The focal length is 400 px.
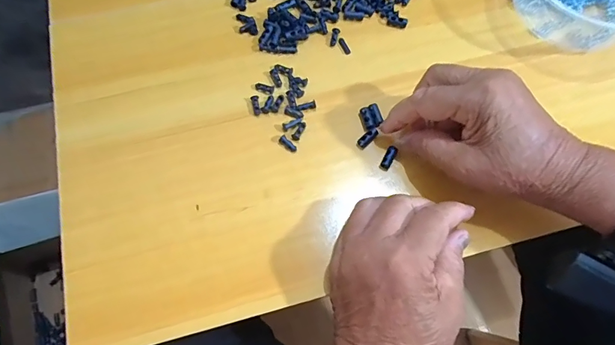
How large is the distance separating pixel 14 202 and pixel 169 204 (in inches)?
15.98

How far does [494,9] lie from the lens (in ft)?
1.260

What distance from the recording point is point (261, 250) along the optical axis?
0.299 m

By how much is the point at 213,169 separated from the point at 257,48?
121 millimetres

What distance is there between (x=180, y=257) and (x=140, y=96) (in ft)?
0.472

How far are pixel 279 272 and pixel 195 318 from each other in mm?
71

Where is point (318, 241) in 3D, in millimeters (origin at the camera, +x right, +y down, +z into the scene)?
(9, 53, 303)

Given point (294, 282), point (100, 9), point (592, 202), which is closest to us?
point (592, 202)

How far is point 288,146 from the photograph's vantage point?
0.328 m

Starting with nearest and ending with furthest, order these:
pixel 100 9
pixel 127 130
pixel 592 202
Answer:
pixel 592 202 → pixel 127 130 → pixel 100 9

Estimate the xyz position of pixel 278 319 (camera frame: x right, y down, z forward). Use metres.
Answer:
(-0.030, 0.148, 0.403)

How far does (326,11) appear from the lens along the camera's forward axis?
0.374m

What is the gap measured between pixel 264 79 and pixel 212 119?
5.8 cm

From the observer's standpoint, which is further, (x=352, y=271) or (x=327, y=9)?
(x=327, y=9)

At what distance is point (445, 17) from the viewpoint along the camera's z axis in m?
0.380

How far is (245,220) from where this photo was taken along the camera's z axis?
0.308 metres

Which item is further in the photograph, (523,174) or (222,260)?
(222,260)

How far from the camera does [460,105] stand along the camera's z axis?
26.4cm

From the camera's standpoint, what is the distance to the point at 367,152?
330mm

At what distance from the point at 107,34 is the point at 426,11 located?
0.968ft

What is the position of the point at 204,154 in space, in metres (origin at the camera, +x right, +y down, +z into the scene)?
(-0.085, -0.015, 0.328)

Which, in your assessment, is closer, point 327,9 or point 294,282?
point 294,282

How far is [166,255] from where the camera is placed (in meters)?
0.302
